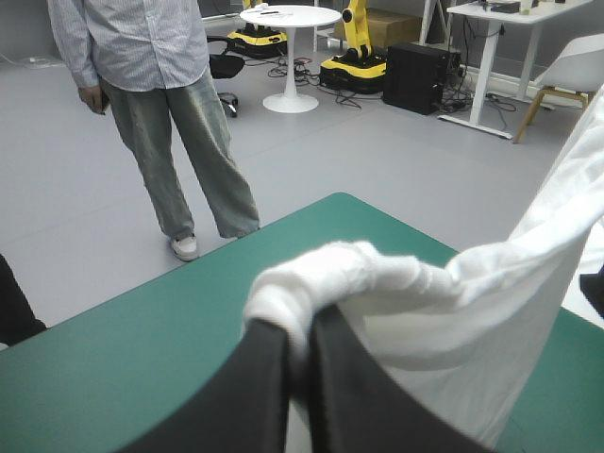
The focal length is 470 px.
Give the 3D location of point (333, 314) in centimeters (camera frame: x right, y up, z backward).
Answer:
(0.8, -2.4, -10.2)

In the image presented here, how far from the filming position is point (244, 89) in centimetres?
381.0

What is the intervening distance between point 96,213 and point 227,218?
2.756 feet

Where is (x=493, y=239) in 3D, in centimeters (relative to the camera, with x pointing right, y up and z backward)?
(89.1, -16.4, -214.5)

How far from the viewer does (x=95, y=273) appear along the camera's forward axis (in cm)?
198.4

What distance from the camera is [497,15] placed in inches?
110.43

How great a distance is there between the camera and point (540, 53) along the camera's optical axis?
3.591 metres

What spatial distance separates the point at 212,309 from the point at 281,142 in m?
2.217

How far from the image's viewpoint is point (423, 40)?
392.6 centimetres

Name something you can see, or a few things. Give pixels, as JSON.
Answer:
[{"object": "bunched T-shirt", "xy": [377, 284]}]

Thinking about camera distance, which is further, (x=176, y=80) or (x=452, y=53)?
(x=452, y=53)

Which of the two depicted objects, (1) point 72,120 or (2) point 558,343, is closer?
(2) point 558,343

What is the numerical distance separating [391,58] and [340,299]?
11.770 ft

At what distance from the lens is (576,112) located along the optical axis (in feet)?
11.311

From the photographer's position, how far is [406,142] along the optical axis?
3018 millimetres

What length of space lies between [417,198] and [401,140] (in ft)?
2.355

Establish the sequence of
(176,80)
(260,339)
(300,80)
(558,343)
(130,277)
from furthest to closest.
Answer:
(300,80), (130,277), (176,80), (558,343), (260,339)

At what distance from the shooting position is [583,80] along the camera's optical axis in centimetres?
258.5
